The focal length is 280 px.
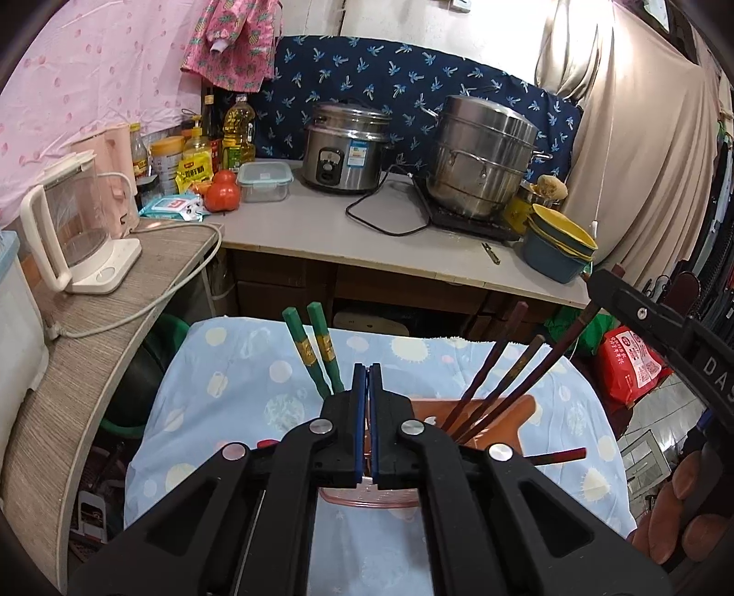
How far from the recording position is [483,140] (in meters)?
0.572

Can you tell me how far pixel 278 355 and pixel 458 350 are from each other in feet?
0.954

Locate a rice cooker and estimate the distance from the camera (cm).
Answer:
[347,147], 67.6 cm

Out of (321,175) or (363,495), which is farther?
(321,175)

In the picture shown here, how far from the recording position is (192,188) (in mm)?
590

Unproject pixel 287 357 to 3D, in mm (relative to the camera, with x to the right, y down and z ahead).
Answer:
(-107, 80, 361)

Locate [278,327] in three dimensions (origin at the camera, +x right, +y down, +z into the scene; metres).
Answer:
(-0.138, 0.046, 0.421)

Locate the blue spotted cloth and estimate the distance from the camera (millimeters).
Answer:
(239, 399), 312 millimeters

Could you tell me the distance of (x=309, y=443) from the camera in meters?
0.069

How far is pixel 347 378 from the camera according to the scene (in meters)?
0.375

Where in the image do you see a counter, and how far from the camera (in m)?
[367,239], 0.616 m

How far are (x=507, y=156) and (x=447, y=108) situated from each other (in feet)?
0.666

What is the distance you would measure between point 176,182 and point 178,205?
119 millimetres

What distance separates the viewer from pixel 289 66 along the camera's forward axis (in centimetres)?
72.2

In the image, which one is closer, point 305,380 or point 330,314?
point 305,380

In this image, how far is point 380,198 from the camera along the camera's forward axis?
0.822 meters

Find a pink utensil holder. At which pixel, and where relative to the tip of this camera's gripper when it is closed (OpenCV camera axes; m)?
[514,415], offset (0.142, 0.079, 0.099)

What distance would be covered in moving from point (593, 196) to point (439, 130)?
0.656 m

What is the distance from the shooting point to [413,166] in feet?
3.347

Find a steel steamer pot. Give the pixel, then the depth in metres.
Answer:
(482, 161), 0.597 metres

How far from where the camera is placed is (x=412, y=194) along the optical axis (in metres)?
0.926

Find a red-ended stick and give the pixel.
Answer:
[558,456]
